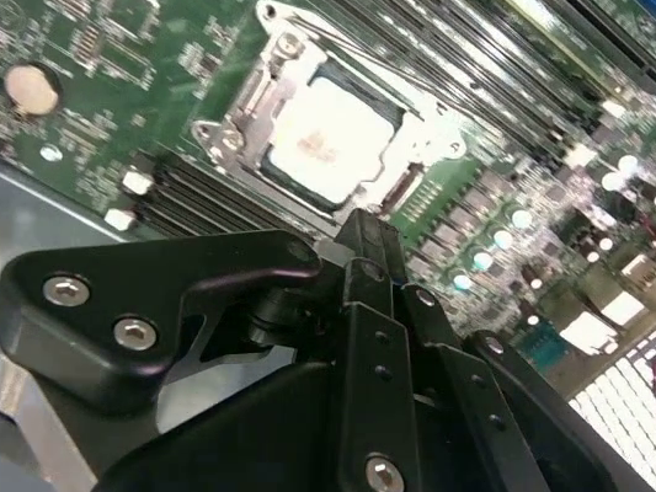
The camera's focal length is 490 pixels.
### Checking: how far is the spot at <345, 164> from my camera right now?
214 mm

### Find the distance between the cpu at <328, 137> and the camera.
208 mm

### Tell me the depth offset from the spot at <283, 285> to the metal-framed socket at <264, 79>.
95 mm

### How far does the cpu at <328, 137> sit from the metal-framed socket at <264, 79>?
35 mm

### Which object, the spot at <24, 54> or the spot at <536, 469>, has more distance to the camera?
the spot at <24, 54>

### I'd like the distance from the camera to the spot at <104, 242>.
231 mm

### Which one is deeper in the image, the spot at <152, 100> or the spot at <112, 439>?
the spot at <152, 100>

### Please estimate how far the spot at <152, 100> lies from the spot at <24, 54>.
53 mm

